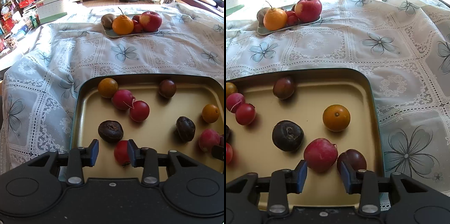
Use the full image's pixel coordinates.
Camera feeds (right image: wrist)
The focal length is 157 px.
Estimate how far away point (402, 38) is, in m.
0.288
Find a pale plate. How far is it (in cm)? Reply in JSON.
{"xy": [267, 32], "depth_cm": 37.2}
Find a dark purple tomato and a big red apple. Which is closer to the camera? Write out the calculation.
Dark purple tomato: pixel (284, 87), depth ≈ 24.2 cm
Big red apple: pixel (310, 9), depth ≈ 33.1 cm
Depths: 24.2 < 33.1
Answer: dark purple tomato
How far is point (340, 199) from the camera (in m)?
0.190
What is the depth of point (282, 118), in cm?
24.6
